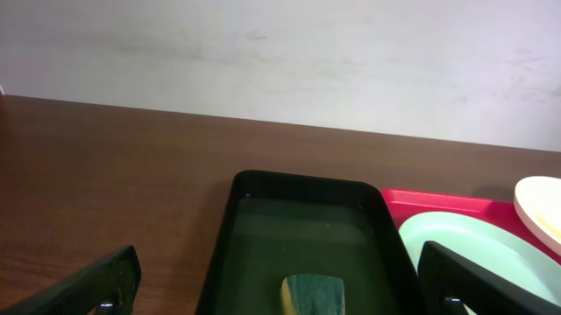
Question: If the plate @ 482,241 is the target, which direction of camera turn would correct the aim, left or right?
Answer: Right

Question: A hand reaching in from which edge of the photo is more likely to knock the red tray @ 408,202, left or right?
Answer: Right

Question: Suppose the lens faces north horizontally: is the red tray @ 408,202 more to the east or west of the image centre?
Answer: East

